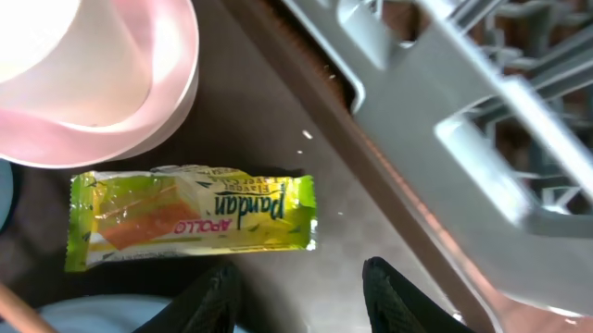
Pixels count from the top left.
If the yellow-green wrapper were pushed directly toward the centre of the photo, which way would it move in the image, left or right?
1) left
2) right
2) right
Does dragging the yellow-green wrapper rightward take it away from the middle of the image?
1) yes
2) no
2) no
